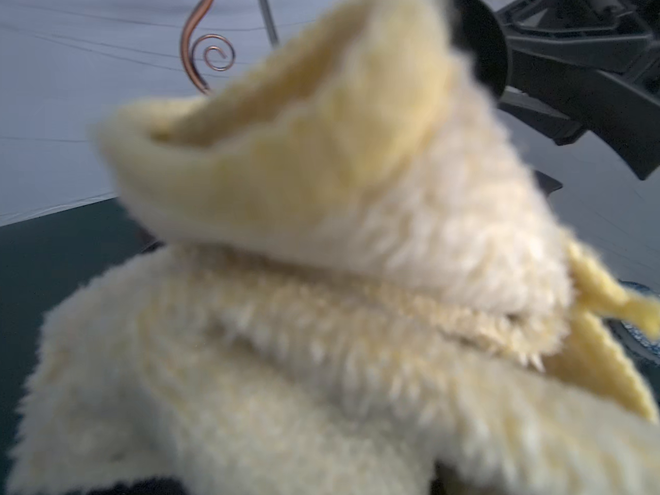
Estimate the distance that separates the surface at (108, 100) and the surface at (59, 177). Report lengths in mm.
116 millimeters.
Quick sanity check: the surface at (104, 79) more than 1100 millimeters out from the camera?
No.
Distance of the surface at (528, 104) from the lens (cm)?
15.9 centimeters.
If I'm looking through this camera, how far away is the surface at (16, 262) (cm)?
46.1 centimeters.
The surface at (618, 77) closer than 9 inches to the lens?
Yes.
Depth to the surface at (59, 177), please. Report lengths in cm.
49.5 centimeters.
